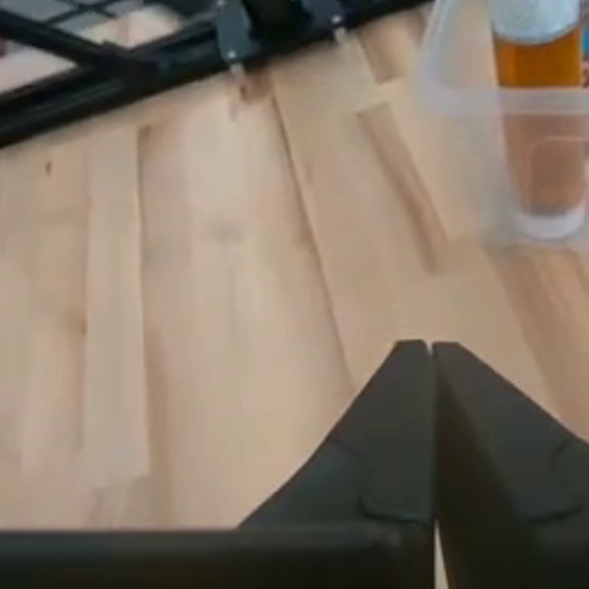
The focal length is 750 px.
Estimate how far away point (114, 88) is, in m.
0.750
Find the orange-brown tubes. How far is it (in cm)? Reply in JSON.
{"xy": [534, 47], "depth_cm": 40.5}
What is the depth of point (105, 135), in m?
0.731
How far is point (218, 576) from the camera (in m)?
0.035
